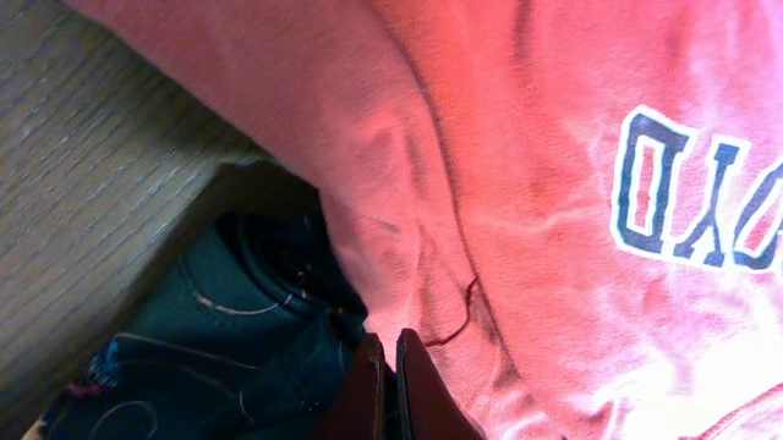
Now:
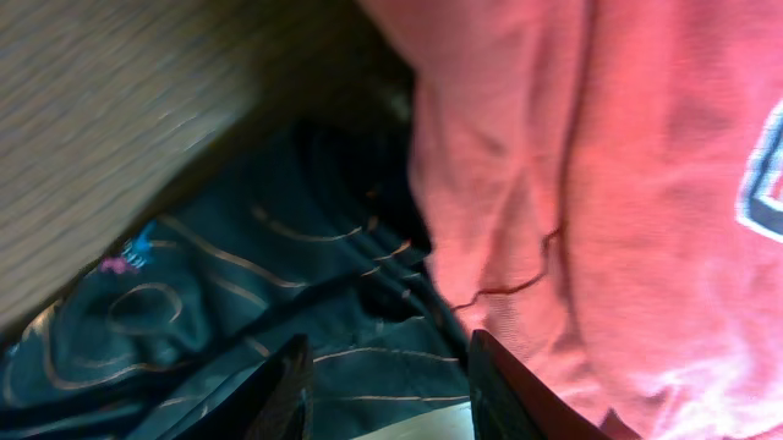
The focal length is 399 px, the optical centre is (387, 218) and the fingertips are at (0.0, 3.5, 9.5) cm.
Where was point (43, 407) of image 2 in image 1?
out of view
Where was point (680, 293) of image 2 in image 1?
[588, 318]
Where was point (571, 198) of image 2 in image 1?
[474, 253]
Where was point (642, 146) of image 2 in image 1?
[516, 205]
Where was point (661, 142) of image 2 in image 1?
[530, 199]
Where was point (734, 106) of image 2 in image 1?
[580, 163]
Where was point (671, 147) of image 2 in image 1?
[539, 202]
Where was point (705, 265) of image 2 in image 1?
[601, 291]
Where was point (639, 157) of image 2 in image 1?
[516, 213]
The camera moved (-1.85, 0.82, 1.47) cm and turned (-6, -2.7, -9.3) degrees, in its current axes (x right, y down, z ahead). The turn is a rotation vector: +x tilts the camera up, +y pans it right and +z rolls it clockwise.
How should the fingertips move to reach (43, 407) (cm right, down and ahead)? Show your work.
Same point in image 1: out of view, so can't triangulate
Depth by eye: about 14.4 cm
Right of the camera: about -12.6 cm
Down from the camera: about 6.9 cm
From the fingertips = (right, down, depth) - fingertips = (-12.6, 6.9, 14.4) - (0.0, 3.5, 9.5) = (-12.6, 3.4, 4.9) cm
Would the fingertips close on that exact spot? no
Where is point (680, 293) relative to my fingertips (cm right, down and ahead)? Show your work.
Same point in image 1: (588, 318)
Lens distortion: small
Without the rotation = (588, 318) rotated by (6, 2.7, 9.3) degrees = (591, 309)
Parallax in x = 591 - 680 = -89 px
Pixels from centre = 591 - 387 = 204 px
Depth = (focal length * move right - pixels from centre * move ahead) / parallax = (399 * (-1.85) - 204 * 1.47) / (-89) = (-738.15 - 299.88) / (-89) = -1038.03 / (-89) = 11.7 cm
Right of the camera = (x - centre x) * depth / focal length = (680 - 387) * 11.7 / 399 = 8.6 cm
Down from the camera = (y - centre y) * depth / focal length = (293 - 218) * 11.7 / 399 = 2.2 cm
From the fingertips = (right, down, depth) - fingertips = (8.6, 2.2, 11.7) - (0.0, 3.5, 9.5) = (8.6, -1.3, 2.2) cm
Would the fingertips close on that exact spot? no
